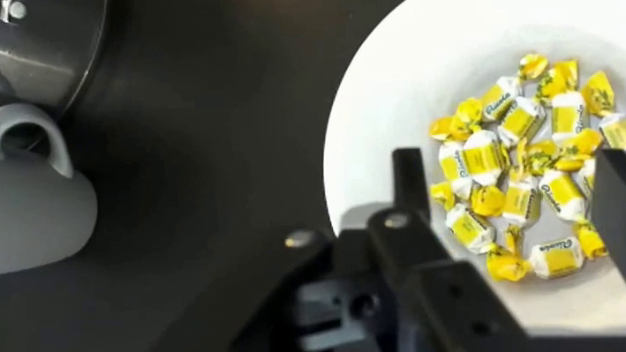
Operator: Which has more distance from the camera: the point at 36,210 or the point at 446,118?
Robot: the point at 36,210
Operator: which is nearer, the point at 403,331 or the point at 603,201
Robot: the point at 403,331
Operator: Less than 20 inches from the camera: is that where the point at 340,165 is?
Robot: yep
Operator: Estimate the real-world distance between the point at 446,118 and the point at 621,205. [inches]
Robot: 7.1 inches
Operator: Measure how far the point at 340,165 and the point at 403,331 are from each other. [inches]
Robot: 7.4 inches
Operator: In terms of distance from the camera, by what margin does the point at 328,159 exceed the point at 621,205? [inches]
Robot: 5.7 inches
